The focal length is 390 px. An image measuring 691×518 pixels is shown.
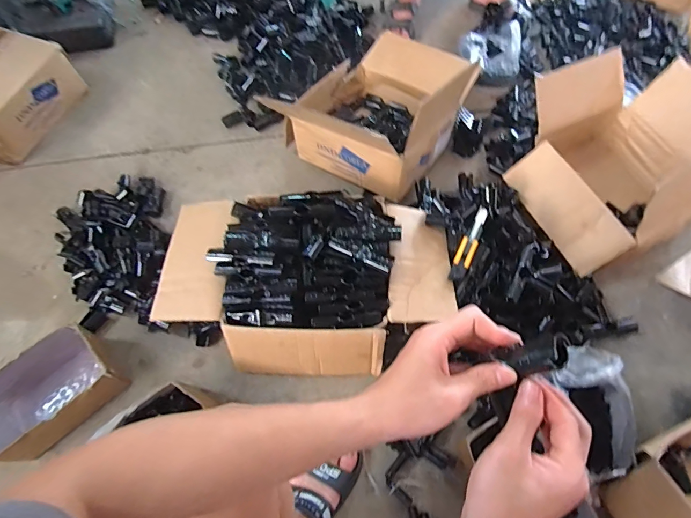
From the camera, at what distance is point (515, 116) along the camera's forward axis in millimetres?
1084

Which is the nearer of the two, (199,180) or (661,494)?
(661,494)

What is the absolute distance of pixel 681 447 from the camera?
634 mm

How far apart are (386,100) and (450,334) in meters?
0.998

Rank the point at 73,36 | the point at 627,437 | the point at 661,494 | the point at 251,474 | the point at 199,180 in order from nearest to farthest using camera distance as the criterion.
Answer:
the point at 251,474 → the point at 661,494 → the point at 627,437 → the point at 199,180 → the point at 73,36

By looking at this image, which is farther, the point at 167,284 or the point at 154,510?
the point at 167,284

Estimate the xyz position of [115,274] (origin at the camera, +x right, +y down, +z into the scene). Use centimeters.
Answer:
(-50.9, 3.5, 92.2)

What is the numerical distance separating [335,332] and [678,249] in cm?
91.5

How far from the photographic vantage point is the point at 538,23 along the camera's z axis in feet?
4.321

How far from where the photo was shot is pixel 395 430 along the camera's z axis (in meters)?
0.305

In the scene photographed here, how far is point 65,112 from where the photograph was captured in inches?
45.90

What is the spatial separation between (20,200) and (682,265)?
170.5 centimetres

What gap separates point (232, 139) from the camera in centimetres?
113.5

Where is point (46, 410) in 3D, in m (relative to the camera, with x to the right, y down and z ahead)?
(-0.578, 0.295, 0.817)

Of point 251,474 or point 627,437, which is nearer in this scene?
point 251,474

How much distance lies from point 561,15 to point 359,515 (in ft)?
5.338

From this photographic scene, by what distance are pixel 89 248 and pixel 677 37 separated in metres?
1.922

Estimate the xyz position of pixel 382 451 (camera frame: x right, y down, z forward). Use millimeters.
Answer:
(75, 371, 748)

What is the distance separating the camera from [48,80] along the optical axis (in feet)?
3.599

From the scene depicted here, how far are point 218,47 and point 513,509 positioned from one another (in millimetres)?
1437

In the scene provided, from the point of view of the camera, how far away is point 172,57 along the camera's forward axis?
1282 millimetres

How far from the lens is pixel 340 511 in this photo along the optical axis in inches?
28.43

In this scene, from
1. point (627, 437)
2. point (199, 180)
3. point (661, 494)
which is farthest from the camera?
point (199, 180)
